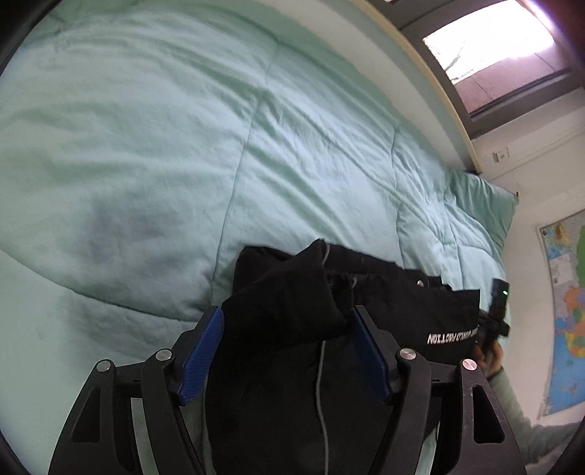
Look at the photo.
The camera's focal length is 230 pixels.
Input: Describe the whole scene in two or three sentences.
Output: A crumpled black garment lies on a wrinkled, pale green cover that looks like bedding. Two black gripper jaws reach in from the bottom of the frame towards the garment. At the right edge, a person's hand appears to be near the far end of the garment, and a bright area is visible at the top right.
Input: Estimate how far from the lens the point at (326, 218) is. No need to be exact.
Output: 282 mm
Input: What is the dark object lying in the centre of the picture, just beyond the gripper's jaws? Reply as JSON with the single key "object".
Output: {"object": "black garment"}
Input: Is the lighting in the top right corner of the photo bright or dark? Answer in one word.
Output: Bright
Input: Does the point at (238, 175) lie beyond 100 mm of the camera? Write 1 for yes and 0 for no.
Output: 1
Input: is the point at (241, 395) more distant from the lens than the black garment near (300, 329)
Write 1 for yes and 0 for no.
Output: 1
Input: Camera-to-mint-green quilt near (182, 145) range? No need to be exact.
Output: 180 mm
